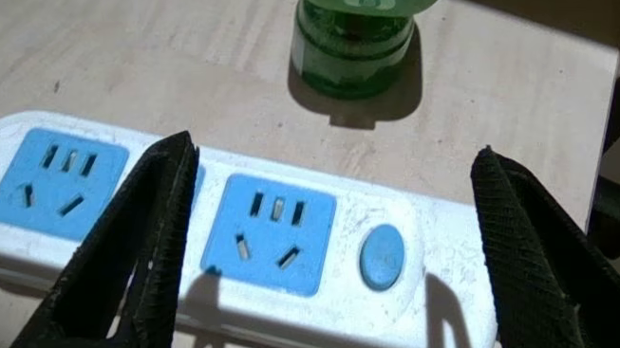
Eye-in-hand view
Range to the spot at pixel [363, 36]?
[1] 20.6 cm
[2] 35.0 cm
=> [1] 20.6 cm
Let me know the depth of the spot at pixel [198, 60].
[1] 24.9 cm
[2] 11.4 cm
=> [1] 24.9 cm
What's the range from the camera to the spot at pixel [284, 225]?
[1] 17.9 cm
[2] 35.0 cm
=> [1] 17.9 cm
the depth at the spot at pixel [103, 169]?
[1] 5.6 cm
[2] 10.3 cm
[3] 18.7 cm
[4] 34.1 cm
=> [3] 18.7 cm
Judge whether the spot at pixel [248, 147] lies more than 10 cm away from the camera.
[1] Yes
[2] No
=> [1] Yes
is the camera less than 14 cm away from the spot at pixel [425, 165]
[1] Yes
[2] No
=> [2] No
